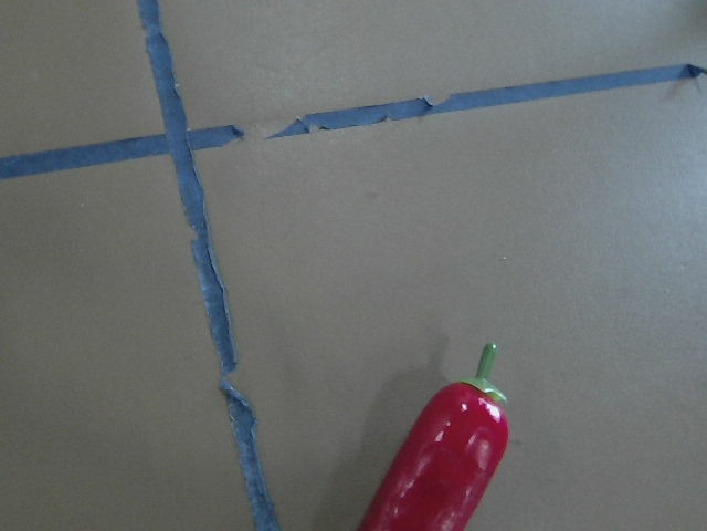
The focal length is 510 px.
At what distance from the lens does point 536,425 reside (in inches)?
8.84

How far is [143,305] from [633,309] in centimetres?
22.8

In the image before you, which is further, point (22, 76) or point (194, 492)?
point (22, 76)

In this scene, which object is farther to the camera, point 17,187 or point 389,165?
point 389,165

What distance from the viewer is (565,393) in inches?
9.14

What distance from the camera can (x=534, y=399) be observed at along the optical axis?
0.228 meters

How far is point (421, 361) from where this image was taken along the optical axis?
0.223m

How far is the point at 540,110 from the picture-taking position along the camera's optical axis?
28.1 cm

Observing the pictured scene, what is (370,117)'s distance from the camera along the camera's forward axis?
0.256 m

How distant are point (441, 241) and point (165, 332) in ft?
0.421

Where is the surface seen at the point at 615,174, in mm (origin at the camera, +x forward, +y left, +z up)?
(278, -142, 51)

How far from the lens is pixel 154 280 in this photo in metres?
0.210

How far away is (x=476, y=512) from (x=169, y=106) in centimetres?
22.0

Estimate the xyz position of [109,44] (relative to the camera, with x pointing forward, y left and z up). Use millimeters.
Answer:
(239, 114, 104)

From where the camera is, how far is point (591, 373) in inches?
9.38

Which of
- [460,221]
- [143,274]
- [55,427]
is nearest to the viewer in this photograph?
[55,427]

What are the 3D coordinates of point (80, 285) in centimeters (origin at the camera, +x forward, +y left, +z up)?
(20.3, 10.8, -0.7)

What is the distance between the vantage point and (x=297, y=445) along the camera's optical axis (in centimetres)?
20.1

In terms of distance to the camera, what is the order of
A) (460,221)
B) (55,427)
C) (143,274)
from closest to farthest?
(55,427) < (143,274) < (460,221)

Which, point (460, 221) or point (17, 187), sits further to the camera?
point (460, 221)

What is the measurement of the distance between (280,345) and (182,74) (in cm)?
13.6

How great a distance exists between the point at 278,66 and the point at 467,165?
4.17 inches

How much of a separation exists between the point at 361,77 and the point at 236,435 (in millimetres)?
181
